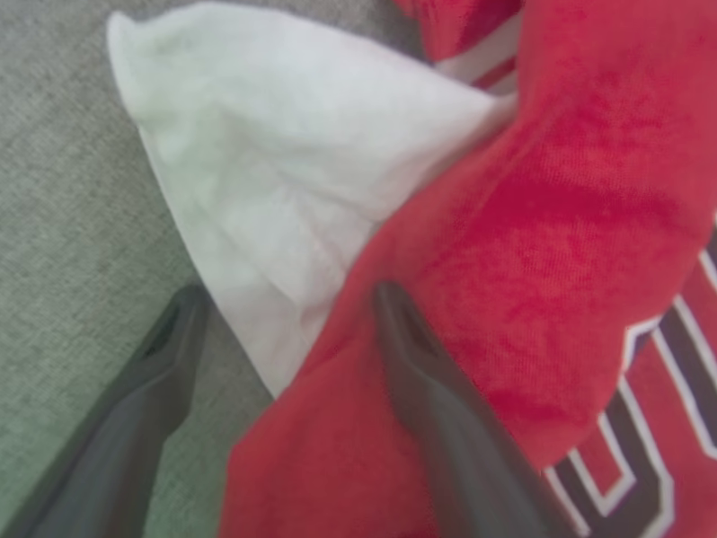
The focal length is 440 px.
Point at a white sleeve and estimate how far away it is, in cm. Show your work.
Pixel: (275, 163)
Opposite edges: (112, 15), (376, 229)
Size in pixels = √((376 − 112)² + (229 − 15)²) = 340 px
Physical size ≈ 6.8 cm
Distance = focal length × physical size / size in pixels = 440 × 6.8 / 340 = 8.8 cm
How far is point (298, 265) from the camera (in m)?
0.095
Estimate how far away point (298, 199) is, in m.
0.094
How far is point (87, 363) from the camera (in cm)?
8.9
